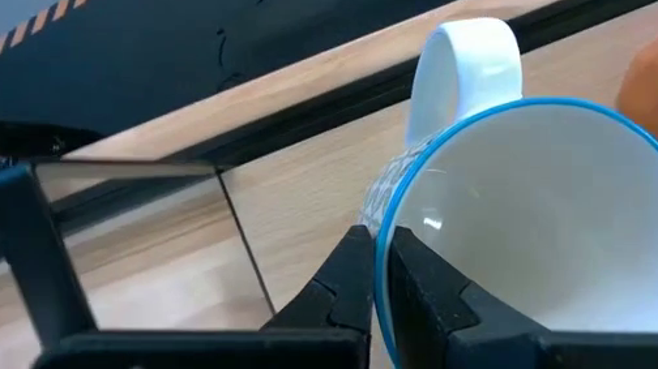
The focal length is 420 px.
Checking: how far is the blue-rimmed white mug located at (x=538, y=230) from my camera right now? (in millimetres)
123 mm

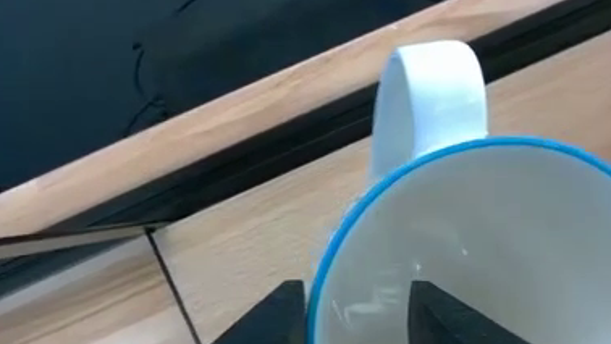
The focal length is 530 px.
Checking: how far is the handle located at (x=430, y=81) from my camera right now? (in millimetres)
122 mm

